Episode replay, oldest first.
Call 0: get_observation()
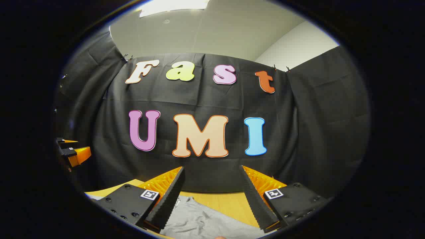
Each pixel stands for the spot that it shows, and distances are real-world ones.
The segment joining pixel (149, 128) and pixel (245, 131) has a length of 66 centimetres.
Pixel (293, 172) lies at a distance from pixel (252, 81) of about 103 centimetres.
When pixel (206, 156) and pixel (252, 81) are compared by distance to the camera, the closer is pixel (206, 156).
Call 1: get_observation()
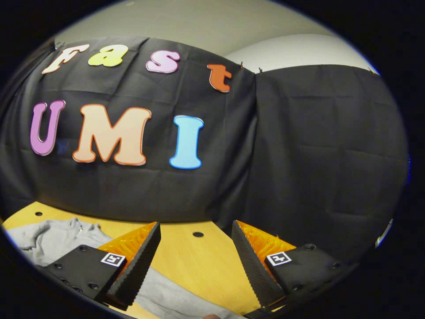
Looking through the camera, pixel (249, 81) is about 100 centimetres away.
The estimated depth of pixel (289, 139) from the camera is 78 centimetres.
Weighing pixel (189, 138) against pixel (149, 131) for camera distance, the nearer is pixel (149, 131).
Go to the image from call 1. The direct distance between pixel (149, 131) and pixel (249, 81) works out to 94 centimetres.
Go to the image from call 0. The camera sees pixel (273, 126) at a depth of 76 centimetres.
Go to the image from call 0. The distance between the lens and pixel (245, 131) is 73 centimetres.
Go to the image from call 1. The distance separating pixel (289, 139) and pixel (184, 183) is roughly 69 centimetres.
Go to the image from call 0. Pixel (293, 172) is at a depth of 65 centimetres.
